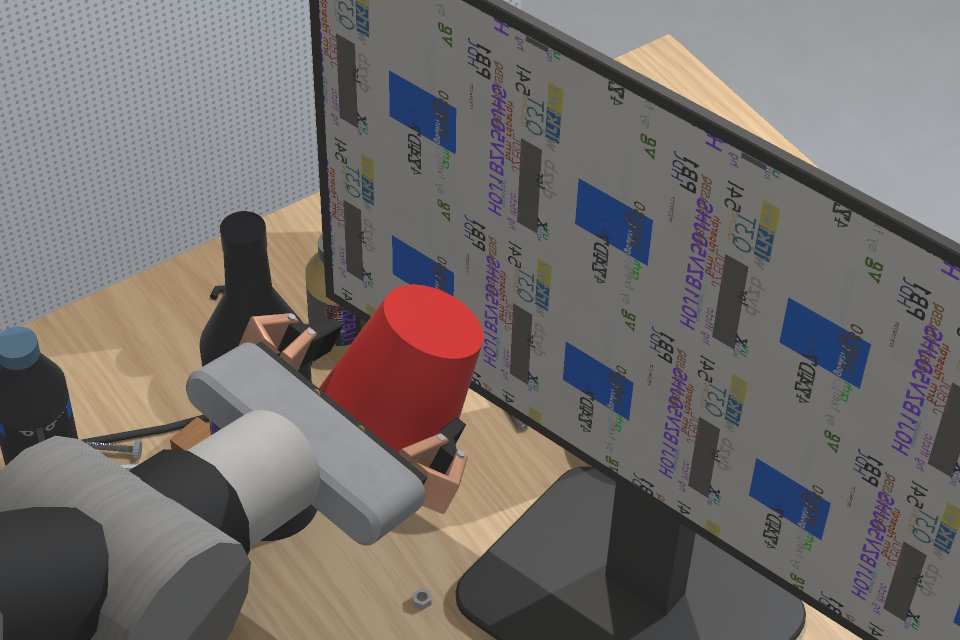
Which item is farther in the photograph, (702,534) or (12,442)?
(12,442)

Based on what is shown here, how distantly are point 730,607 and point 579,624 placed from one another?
0.369 feet

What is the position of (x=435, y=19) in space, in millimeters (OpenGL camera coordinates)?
(-27, 181, -1210)

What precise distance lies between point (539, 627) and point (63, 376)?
1.289 ft

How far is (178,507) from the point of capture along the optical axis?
0.990 meters

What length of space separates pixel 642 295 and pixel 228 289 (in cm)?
29.1

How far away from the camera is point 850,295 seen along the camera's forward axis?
1115mm

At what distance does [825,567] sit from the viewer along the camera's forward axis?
1285 millimetres

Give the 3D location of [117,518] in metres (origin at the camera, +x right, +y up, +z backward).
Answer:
(-0.173, -0.095, -0.960)

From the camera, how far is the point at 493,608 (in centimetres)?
147.2

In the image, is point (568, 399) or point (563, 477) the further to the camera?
point (563, 477)

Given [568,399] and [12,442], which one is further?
[12,442]

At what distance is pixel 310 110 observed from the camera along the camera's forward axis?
6.824 feet

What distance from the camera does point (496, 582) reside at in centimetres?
148.7

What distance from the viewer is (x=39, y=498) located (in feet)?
3.171

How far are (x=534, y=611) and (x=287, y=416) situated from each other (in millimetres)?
415

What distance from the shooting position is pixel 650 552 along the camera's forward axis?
1.432 metres
